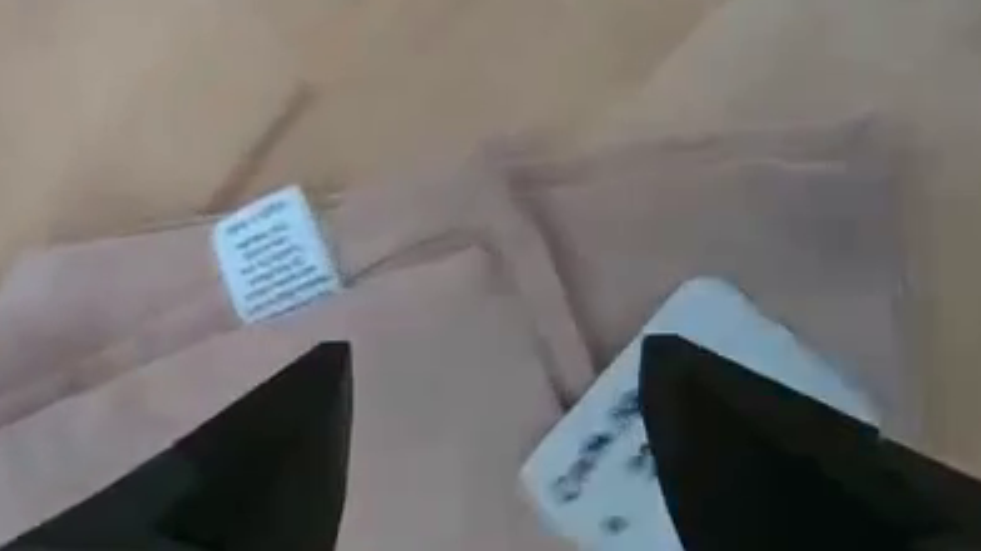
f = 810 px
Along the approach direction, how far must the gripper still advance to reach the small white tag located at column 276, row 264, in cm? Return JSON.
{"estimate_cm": 6.1}
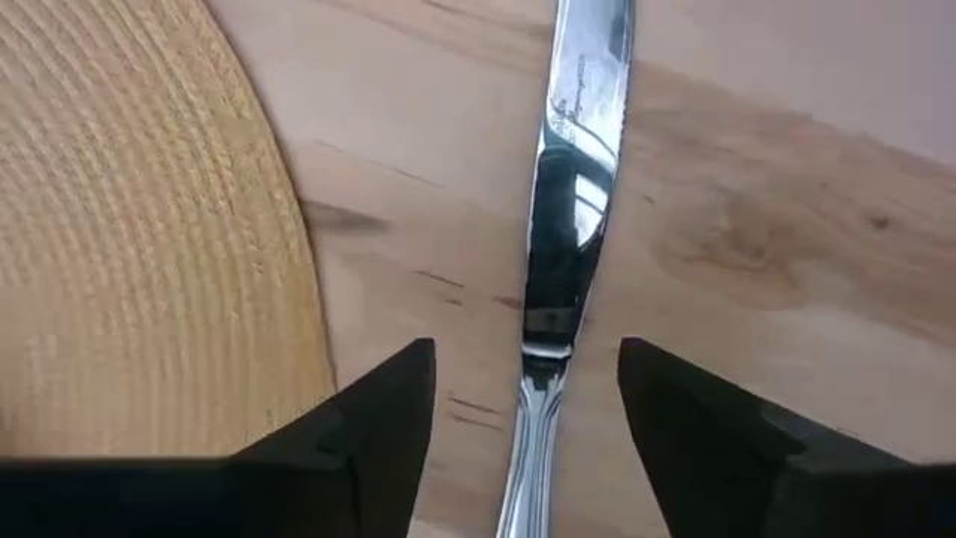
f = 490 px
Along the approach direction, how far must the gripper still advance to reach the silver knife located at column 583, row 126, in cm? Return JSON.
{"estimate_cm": 2.5}
